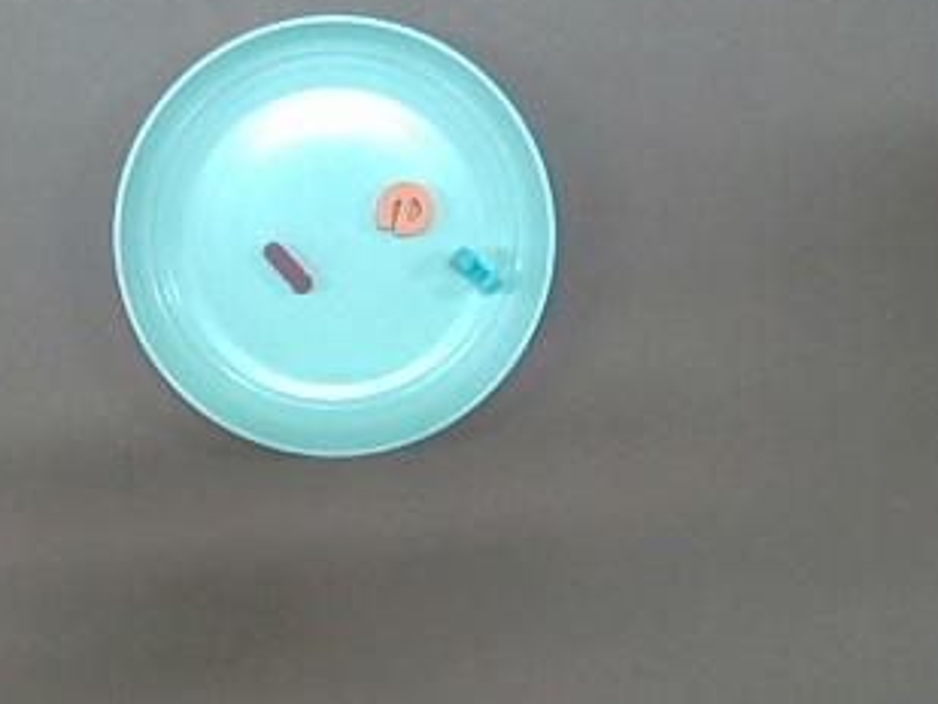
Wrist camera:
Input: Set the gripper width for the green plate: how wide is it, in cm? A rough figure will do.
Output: 20 cm
